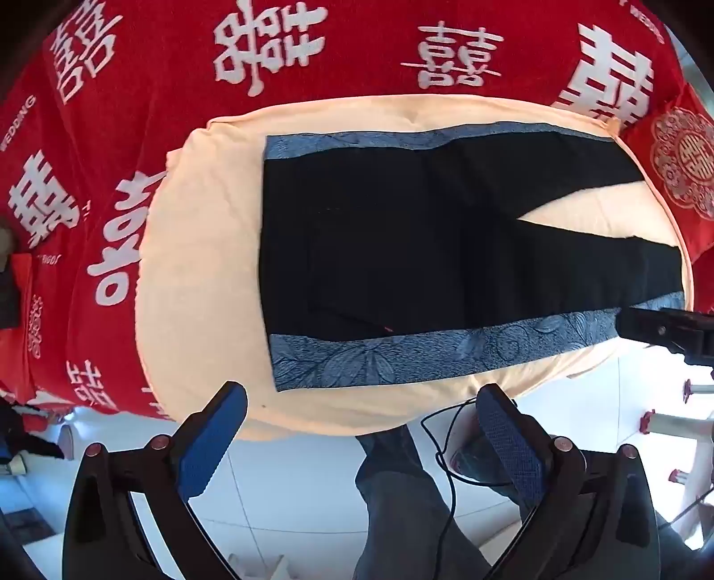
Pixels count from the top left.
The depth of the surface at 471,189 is 0.345 m.
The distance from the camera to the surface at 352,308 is 0.313 m.
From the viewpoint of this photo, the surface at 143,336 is 0.334 m away.
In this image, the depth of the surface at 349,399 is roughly 0.335 m.
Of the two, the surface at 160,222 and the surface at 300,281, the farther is the surface at 160,222.
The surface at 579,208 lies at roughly 0.320 m from the camera.
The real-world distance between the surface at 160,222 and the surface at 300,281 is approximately 0.307 m.
